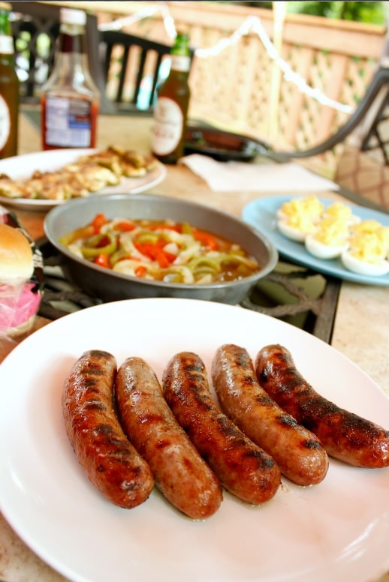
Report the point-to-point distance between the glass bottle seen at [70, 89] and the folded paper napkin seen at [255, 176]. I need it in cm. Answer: The segment joining the glass bottle seen at [70, 89] and the folded paper napkin seen at [255, 176] has a length of 28.2 cm.
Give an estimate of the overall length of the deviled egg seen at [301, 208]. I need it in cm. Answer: The length of the deviled egg seen at [301, 208] is about 5.4 cm.
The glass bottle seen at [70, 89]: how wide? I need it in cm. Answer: The span of the glass bottle seen at [70, 89] from edge to edge is 7.2 cm.
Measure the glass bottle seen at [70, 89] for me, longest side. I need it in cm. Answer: The longest side of the glass bottle seen at [70, 89] is approximately 17.8 cm.
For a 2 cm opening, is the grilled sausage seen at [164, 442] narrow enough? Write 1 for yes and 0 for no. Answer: 0
